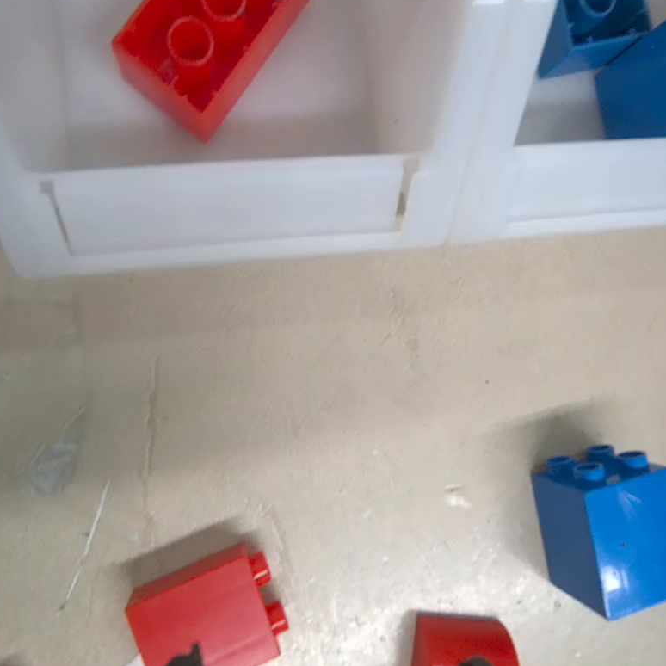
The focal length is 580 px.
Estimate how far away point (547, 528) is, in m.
0.203
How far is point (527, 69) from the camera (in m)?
0.136
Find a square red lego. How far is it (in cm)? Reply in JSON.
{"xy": [217, 614], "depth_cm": 17.4}
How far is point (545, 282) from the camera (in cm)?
21.0
